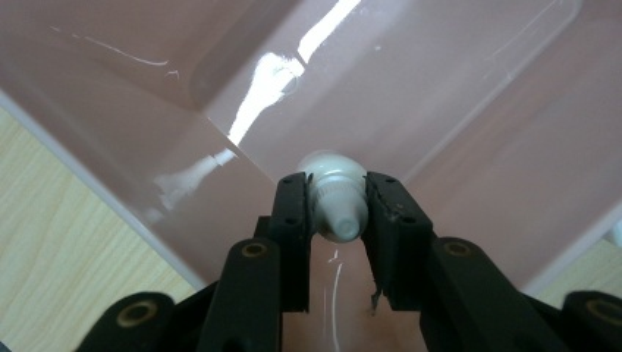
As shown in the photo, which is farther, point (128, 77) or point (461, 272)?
point (128, 77)

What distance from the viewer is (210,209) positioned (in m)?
0.112

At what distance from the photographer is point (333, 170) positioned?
11.0 cm

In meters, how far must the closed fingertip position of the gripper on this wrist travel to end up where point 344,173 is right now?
0.010

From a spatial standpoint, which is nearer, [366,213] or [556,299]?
[366,213]

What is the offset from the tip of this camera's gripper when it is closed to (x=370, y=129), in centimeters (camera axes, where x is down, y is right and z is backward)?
(-3.6, 2.7, -8.3)

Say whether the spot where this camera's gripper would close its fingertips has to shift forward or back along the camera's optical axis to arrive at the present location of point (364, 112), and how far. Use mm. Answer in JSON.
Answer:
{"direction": "forward", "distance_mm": 82}

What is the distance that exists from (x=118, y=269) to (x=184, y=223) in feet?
0.538

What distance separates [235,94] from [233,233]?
121 millimetres

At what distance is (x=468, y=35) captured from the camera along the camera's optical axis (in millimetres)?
187

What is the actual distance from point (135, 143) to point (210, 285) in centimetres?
6.1

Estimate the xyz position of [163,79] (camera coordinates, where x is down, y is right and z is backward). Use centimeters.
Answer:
(-5.4, -8.3, -17.8)

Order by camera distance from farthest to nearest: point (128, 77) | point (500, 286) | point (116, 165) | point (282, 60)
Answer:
point (282, 60)
point (128, 77)
point (116, 165)
point (500, 286)

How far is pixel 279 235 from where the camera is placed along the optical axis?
75 millimetres

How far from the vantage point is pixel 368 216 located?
0.098 meters

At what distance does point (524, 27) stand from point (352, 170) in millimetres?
158

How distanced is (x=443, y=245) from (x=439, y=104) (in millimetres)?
143

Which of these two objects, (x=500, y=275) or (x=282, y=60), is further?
(x=282, y=60)

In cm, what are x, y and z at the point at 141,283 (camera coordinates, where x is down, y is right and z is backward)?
(7.3, -11.5, -21.5)

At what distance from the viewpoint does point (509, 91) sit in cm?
18.6

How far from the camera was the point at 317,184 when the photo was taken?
10.6 centimetres

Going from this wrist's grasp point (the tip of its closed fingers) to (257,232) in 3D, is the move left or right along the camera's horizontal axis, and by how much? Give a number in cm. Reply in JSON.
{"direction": "left", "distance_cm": 2.4}

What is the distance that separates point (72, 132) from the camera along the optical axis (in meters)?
0.082

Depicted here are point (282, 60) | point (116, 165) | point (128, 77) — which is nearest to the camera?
point (116, 165)

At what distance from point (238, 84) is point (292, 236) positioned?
0.147 metres

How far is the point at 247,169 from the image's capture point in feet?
0.633

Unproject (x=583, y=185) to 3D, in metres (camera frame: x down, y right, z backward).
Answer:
(0.002, 0.071, -0.082)
